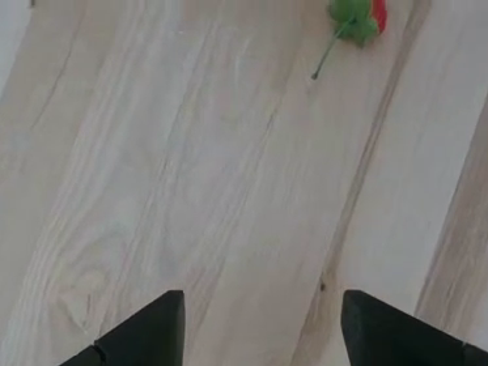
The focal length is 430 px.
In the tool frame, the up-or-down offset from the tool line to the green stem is 80 millimeters up.
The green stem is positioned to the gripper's right.
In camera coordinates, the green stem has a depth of 205 millimeters.
